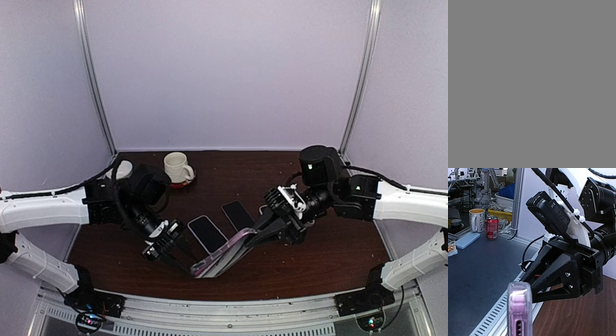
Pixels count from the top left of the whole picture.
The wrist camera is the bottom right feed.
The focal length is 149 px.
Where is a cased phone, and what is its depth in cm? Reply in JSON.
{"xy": [518, 312], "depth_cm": 5.9}
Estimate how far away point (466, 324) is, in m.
0.375
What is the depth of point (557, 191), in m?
0.143
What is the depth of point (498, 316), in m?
0.411
